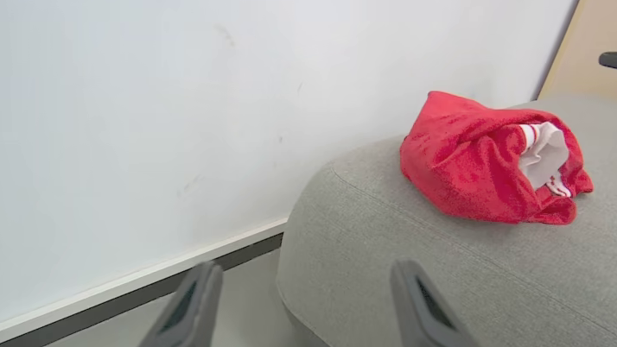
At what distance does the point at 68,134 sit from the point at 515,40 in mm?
1262

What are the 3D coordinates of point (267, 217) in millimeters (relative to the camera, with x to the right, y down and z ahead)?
(-84, 93, 866)

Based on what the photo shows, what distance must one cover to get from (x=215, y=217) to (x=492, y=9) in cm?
89.6

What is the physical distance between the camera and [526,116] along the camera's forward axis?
0.444 meters

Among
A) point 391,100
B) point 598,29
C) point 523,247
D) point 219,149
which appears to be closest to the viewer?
point 523,247

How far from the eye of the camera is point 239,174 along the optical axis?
76.3cm

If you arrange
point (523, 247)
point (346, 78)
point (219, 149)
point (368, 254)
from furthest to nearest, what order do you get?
point (346, 78)
point (219, 149)
point (368, 254)
point (523, 247)

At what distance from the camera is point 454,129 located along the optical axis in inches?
17.41

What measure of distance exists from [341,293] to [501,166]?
23.8 cm

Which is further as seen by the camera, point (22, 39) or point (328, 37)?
point (328, 37)

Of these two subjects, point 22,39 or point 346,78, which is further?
point 346,78

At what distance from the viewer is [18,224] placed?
51.7 centimetres

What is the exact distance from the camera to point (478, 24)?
1.131m

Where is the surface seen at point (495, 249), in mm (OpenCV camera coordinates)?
(191, 78, 425)

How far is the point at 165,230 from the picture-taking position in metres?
0.689

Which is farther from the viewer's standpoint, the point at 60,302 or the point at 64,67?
the point at 60,302

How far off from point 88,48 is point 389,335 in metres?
0.491

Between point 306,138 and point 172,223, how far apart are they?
310mm

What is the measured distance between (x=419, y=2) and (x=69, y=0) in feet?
2.213

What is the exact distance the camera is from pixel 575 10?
4.719ft

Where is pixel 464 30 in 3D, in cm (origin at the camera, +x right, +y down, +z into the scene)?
(38.1, -34.4, 109.7)

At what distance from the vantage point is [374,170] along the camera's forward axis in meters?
0.542

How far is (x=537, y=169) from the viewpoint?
0.446 meters
